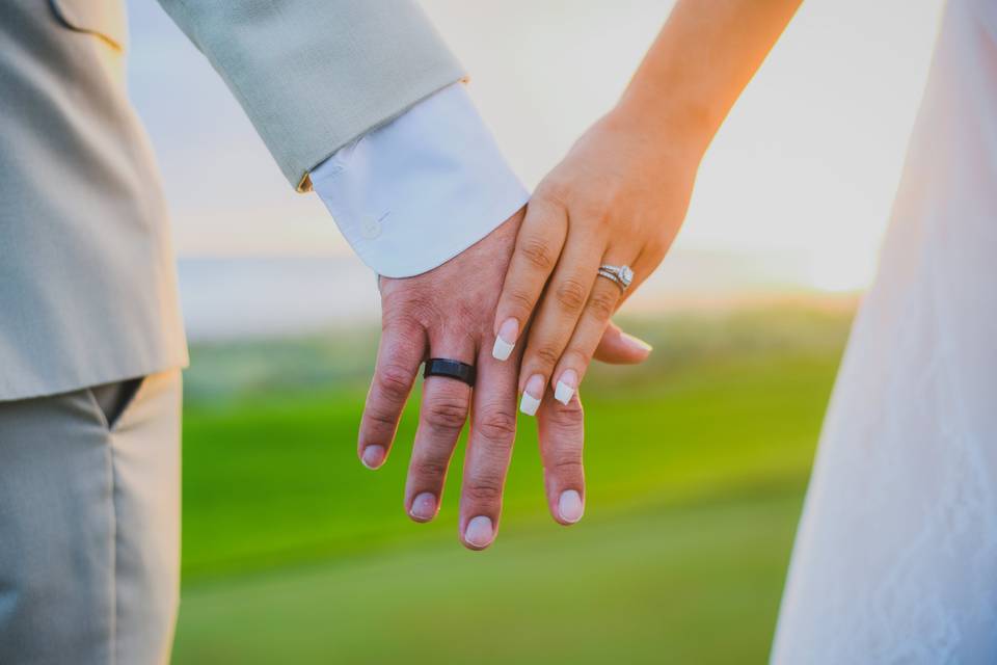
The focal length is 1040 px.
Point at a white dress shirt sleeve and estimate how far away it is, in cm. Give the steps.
Location: (420, 187)
Edges: (339, 224), (499, 150)
Apparent span = √((499 - 339)² + (224 - 150)²) = 176 px
Physical span ≈ 7.5 cm
Distance from the camera = focal length · physical span / apparent span = 1040 · 7.5 / 176 = 44.3 cm
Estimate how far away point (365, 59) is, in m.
0.424
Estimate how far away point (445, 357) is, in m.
0.435
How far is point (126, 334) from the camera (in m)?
0.389
